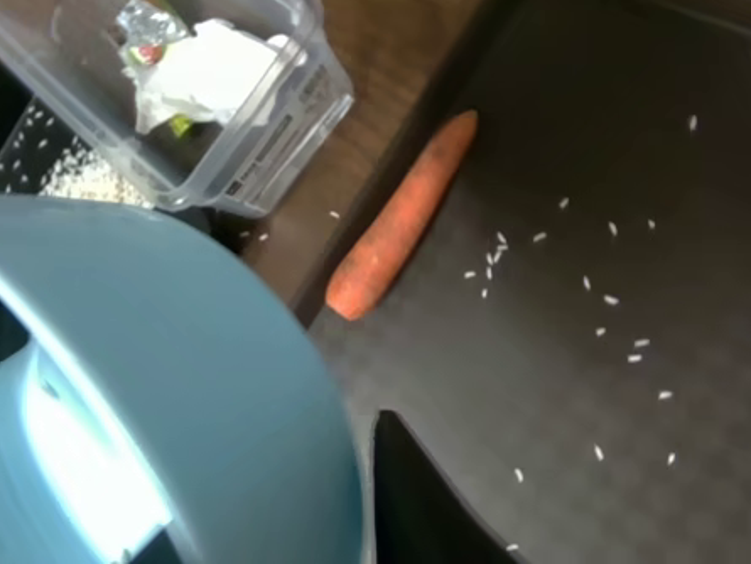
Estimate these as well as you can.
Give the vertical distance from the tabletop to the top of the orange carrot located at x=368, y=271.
0.028 m.
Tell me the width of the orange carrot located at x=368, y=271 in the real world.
0.024 m.
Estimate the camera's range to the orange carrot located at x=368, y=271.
0.302 m.
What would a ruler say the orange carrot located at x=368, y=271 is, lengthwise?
0.135 m.
